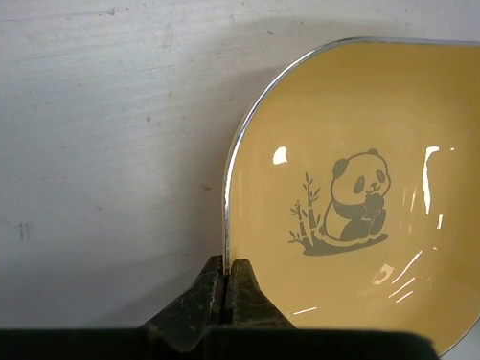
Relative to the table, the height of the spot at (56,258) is 0.0 cm.
